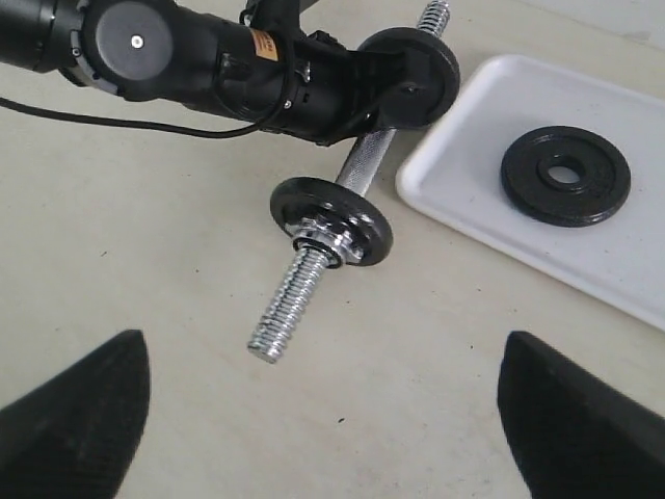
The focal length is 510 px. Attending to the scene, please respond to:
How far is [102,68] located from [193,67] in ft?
0.145

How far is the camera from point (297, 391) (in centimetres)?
35.3

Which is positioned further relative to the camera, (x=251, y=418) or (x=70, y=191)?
(x=70, y=191)

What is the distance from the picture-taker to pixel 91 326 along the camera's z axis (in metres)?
0.399

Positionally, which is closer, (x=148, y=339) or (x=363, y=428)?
(x=363, y=428)

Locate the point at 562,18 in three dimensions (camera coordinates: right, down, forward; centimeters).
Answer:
(24.1, -21.8, 53.7)

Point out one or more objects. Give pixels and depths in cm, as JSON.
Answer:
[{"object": "bar", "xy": [364, 160], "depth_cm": 37.5}, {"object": "tray", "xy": [488, 177], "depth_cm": 43.3}]

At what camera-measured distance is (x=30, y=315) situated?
411 millimetres

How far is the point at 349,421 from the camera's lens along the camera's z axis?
1.109 feet

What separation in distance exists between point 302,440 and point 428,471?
0.081m

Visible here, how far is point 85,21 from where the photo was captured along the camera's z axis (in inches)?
9.28

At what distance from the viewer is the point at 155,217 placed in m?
0.451

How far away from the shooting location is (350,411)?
1.121 feet

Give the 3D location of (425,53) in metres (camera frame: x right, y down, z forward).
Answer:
(0.058, -0.107, 0.316)

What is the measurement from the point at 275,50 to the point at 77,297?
10.33 inches

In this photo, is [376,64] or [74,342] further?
[74,342]

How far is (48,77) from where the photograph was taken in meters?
0.579

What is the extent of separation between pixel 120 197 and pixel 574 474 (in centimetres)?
45.2
